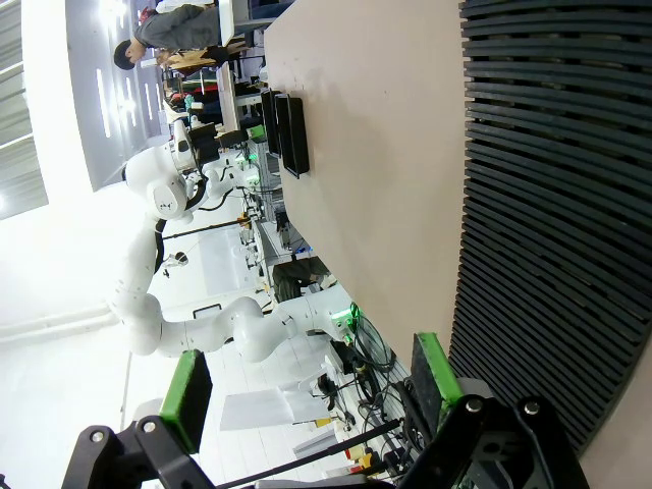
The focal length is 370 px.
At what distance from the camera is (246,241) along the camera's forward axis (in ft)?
9.33

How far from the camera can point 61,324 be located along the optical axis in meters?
3.86

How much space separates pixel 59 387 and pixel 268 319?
12.314ft

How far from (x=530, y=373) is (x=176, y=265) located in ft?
9.90

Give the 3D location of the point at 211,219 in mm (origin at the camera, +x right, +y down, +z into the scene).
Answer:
(-1000, -292, 3064)

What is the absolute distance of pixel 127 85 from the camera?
5.34 meters

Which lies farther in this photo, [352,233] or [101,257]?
[101,257]

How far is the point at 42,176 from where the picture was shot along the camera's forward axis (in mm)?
3250

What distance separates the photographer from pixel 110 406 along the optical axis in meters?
3.02

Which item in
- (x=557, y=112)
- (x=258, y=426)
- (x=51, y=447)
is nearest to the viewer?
(x=557, y=112)

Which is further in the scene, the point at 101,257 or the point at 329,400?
the point at 101,257

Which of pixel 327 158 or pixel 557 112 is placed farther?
pixel 327 158

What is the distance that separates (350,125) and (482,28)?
33.2 cm

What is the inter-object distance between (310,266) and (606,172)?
3003 millimetres

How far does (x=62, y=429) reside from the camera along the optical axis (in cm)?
270.0

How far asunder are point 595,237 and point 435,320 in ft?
0.88

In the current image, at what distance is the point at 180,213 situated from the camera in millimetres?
829

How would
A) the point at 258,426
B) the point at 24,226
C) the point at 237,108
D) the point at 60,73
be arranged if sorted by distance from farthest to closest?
the point at 24,226
the point at 60,73
the point at 237,108
the point at 258,426

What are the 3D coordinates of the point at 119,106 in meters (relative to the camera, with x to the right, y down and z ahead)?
(-3.309, -2.340, 4.899)

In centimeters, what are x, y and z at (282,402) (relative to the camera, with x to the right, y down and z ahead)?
(-17.8, 59.5, 137.9)

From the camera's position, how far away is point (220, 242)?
111.28 inches

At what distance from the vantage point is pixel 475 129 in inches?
10.12

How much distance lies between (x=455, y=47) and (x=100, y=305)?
15.939ft
